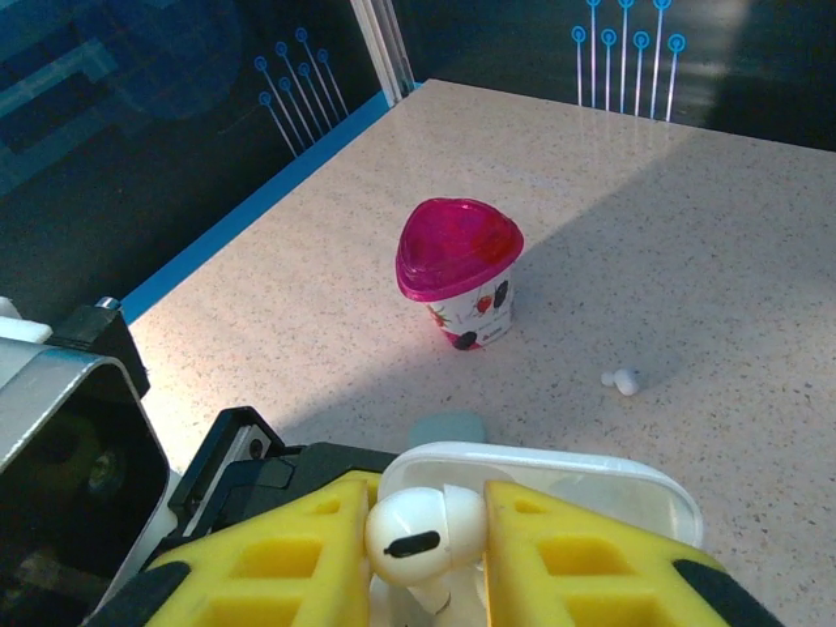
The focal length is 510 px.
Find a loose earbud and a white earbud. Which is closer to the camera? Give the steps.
Loose earbud: at (625, 380), depth ≈ 37.7 cm
White earbud: at (421, 529), depth ≈ 8.0 cm
Comparison: 8.0 < 37.7
Closer: white earbud
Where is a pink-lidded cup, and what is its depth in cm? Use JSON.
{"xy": [460, 268], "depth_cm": 37.1}
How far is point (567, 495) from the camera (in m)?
0.10
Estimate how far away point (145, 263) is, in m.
0.67
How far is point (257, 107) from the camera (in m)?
0.69
